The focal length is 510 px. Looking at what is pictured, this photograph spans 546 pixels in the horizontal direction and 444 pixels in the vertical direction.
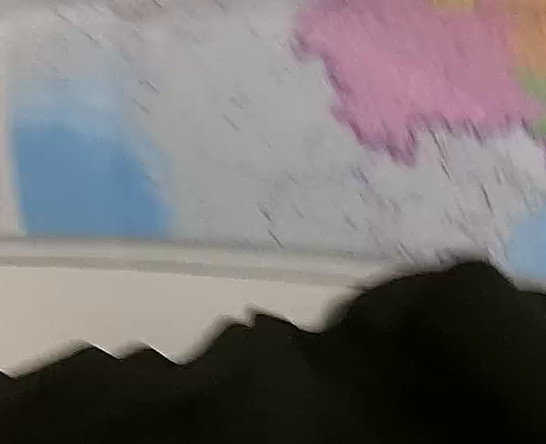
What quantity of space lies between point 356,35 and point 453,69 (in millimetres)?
50

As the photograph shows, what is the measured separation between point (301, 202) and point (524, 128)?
0.126m

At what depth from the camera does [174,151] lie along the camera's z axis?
0.904 ft

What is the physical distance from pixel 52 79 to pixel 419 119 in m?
0.201

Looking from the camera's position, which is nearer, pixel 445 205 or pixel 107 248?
pixel 445 205

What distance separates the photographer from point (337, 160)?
265 mm

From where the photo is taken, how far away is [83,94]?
27.1 cm

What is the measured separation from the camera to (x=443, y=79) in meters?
0.242

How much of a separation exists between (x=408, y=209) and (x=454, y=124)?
5.3 centimetres

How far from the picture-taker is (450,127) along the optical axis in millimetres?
249

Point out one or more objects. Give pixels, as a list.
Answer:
- large black garment (284,435)

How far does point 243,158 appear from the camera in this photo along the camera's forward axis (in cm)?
27.2

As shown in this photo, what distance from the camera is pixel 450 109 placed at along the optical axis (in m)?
0.246

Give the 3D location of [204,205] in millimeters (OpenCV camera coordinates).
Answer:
(-38, -10, 284)

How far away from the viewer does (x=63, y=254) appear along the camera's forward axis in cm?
30.7

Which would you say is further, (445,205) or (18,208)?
(18,208)

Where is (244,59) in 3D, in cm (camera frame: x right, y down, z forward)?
(-1.4, -8.5, 25.4)
